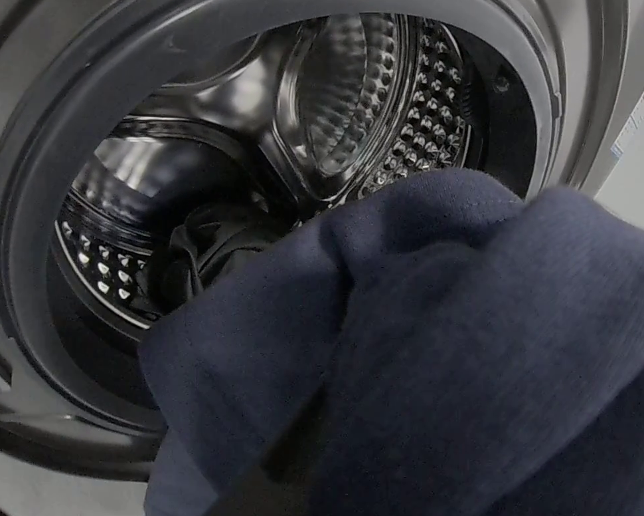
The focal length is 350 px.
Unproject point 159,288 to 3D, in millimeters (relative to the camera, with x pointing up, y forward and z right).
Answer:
(-36, 359, -171)

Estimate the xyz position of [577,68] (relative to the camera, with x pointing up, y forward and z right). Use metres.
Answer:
(0.109, 0.147, 0.152)

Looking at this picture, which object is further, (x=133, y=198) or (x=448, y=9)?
(x=133, y=198)

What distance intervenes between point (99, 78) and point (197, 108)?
319mm

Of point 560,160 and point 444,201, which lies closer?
point 444,201

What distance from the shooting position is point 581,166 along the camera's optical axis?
0.23 meters

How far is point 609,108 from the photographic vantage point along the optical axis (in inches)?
7.19

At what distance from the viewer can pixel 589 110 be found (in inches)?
7.16

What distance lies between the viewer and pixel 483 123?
20.9cm

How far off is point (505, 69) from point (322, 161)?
0.38 metres

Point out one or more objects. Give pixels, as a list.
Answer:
- cloth [524, 372]

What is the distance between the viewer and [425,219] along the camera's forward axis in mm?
110

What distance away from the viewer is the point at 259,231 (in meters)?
0.36

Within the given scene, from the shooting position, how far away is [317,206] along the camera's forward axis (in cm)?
53.7

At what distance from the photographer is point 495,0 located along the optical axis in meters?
0.09

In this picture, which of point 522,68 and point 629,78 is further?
point 629,78

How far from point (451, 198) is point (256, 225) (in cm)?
28.7

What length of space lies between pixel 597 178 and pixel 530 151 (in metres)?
0.15
